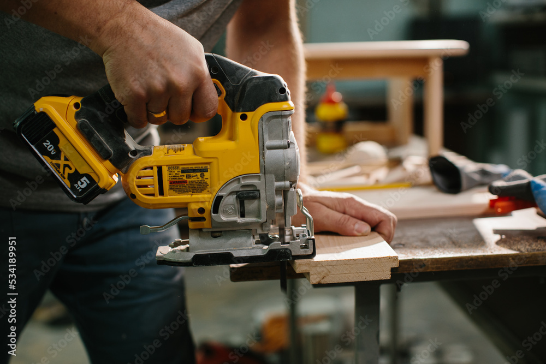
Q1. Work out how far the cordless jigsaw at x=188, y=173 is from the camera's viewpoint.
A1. 59.5 cm.

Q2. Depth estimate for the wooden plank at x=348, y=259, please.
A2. 60.7 cm.

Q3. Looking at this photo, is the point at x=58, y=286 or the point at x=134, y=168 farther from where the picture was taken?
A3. The point at x=58, y=286.

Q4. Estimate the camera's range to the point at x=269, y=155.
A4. 58.6 cm.

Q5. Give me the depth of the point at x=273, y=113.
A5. 58.3 cm.

